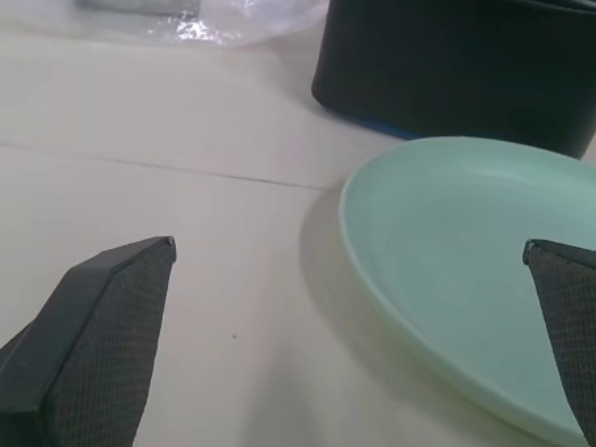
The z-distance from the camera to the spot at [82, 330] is 7 cm.
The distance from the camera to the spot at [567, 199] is 28 cm.
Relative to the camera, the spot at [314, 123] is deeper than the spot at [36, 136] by 6 cm.
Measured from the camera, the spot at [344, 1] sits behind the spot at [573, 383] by 22 cm.
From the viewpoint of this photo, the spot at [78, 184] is 24 cm away.
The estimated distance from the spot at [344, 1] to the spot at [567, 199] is 17 cm.
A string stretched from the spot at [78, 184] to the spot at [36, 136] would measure 5 cm.
